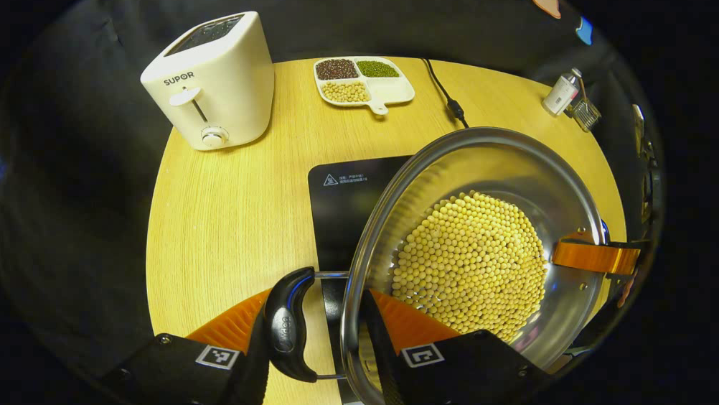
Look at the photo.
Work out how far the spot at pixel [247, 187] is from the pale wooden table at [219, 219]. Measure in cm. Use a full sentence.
Going straight from the spot at pixel [247, 187] to the pale wooden table at [219, 219] covers 5.4 cm.

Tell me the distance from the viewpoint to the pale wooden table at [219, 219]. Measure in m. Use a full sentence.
The depth of the pale wooden table at [219, 219] is 0.226 m.

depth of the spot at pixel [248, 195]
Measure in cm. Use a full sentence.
The range from the camera to the spot at pixel [248, 195] is 24.0 cm.

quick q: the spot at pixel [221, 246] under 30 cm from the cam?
yes

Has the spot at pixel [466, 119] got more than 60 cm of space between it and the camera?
no

